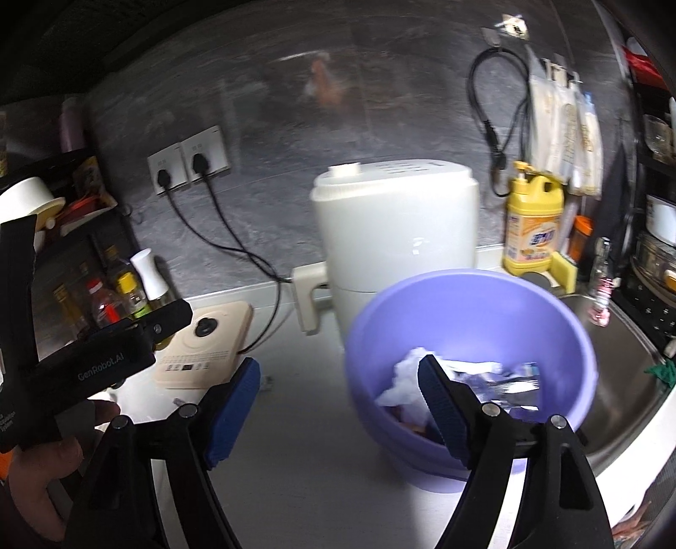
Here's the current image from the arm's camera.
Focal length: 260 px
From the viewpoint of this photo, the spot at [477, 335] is 25.5 cm away.
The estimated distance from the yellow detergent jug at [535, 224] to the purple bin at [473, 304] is 33.5 cm.
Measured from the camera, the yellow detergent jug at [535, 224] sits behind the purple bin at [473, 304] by 15.7 cm.
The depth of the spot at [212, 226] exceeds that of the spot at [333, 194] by 21.9 cm.
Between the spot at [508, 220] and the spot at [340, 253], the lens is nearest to the spot at [340, 253].
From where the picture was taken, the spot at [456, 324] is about 25.9 cm away.
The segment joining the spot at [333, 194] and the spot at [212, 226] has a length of 33.2 cm.
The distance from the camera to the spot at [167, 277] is 52.3 cm.
